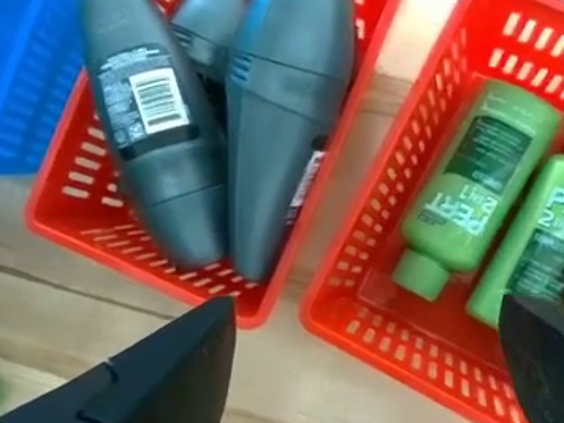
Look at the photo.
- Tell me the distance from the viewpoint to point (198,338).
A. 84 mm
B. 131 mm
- A.
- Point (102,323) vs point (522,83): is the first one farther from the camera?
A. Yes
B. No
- A.
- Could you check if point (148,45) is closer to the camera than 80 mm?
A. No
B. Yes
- A.
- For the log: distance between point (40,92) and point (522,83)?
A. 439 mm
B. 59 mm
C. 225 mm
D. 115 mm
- C.
